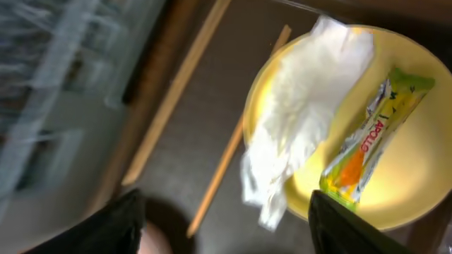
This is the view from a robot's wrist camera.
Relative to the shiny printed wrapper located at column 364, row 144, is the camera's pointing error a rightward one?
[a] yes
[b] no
[b] no
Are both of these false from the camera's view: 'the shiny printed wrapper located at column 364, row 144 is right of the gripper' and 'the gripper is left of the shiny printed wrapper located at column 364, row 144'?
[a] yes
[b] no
[b] no
